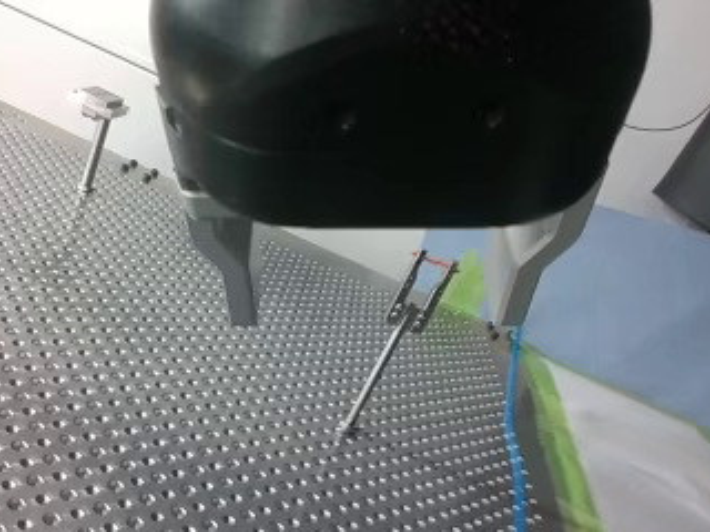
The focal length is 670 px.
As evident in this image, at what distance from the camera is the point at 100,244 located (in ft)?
2.120

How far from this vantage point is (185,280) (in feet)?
2.159

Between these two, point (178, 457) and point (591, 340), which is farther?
point (591, 340)

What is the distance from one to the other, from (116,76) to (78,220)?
72.5cm

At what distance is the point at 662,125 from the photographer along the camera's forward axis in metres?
1.452

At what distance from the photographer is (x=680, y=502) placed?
2.373ft

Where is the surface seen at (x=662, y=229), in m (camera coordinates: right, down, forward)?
(0.587, -0.069, 1.329)

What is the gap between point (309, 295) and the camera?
0.757m

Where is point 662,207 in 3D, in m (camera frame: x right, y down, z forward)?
(0.672, -0.128, 1.522)

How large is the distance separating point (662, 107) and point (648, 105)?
2.9 centimetres

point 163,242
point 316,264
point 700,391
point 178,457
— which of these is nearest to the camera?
point 178,457

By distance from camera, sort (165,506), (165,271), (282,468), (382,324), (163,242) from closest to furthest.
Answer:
1. (165,506)
2. (282,468)
3. (165,271)
4. (163,242)
5. (382,324)

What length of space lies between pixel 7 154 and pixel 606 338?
35.25 inches

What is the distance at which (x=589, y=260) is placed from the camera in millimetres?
1214

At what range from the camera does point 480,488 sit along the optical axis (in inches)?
22.00

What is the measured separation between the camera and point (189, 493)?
1.356 feet

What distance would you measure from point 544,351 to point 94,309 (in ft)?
2.179

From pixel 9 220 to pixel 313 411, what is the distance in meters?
0.331

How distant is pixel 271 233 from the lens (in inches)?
34.77

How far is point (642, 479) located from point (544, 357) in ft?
0.797

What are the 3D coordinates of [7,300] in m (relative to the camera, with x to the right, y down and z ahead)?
(-0.264, 0.026, 0.503)

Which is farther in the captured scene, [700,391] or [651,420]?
[700,391]
